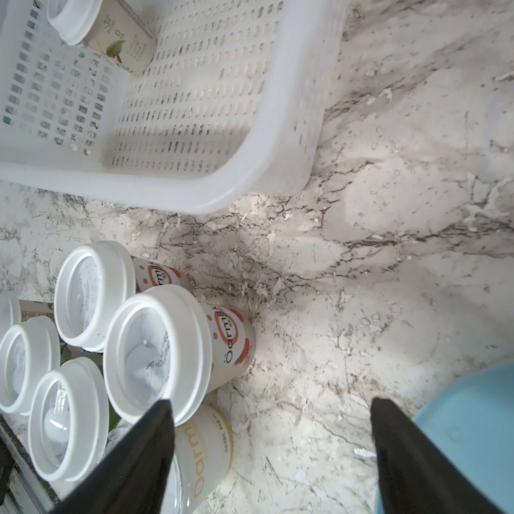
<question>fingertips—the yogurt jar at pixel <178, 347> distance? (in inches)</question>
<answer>2.5</answer>
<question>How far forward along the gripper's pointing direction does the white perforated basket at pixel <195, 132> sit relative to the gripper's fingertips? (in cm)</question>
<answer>22.4</answer>
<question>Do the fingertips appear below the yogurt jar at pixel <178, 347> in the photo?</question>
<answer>yes</answer>
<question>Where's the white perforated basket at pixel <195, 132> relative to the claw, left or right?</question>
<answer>left</answer>
